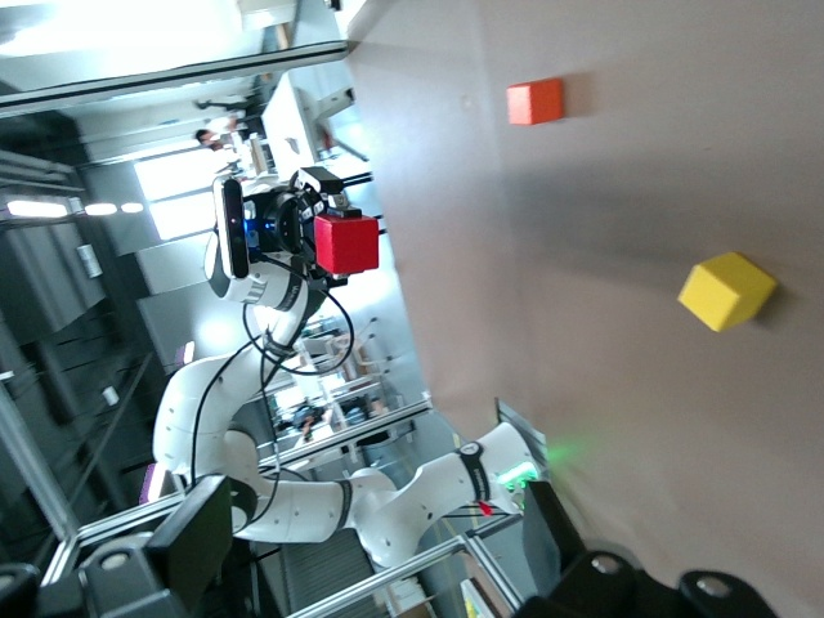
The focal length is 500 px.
> How wide is the orange block at (536, 102) where the fingers would close on it in millimetres? Leave out the unit.
49
> How long is the orange block at (536, 102) in reality in millimetres? Leave out the unit.
70
